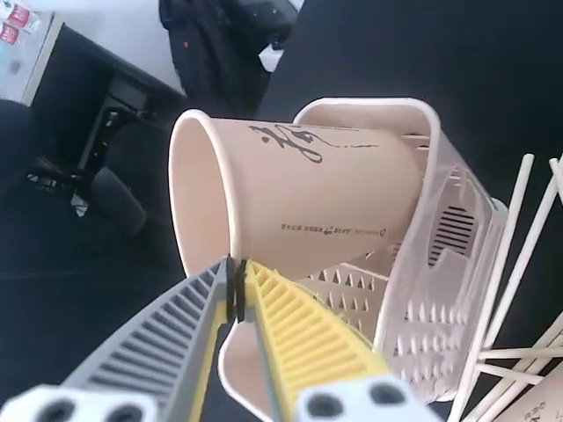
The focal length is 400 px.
dist the surface at (x=410, y=74) to the surface at (x=554, y=199)? Report lengths in centimeters. Reply in plain English.
Estimated: 17 centimeters.
dist the surface at (x=456, y=125) to the paper cup at (x=299, y=194)? Report lengths in centimeters. Reply in plain English.
Estimated: 24 centimeters.
dist the surface at (x=508, y=350) to the surface at (x=343, y=198)? Report lengths in centimeters. Reply in plain English.
Estimated: 19 centimeters.
dist the surface at (x=149, y=385) to the surface at (x=296, y=374)? Report lengths in centimeters. Reply in plain English.
Estimated: 3 centimeters.
For my depth test, please say which of the surface at (x=149, y=385) and the paper cup at (x=299, y=194) is the farther object. Reply in plain English.
The paper cup at (x=299, y=194), it's more distant.
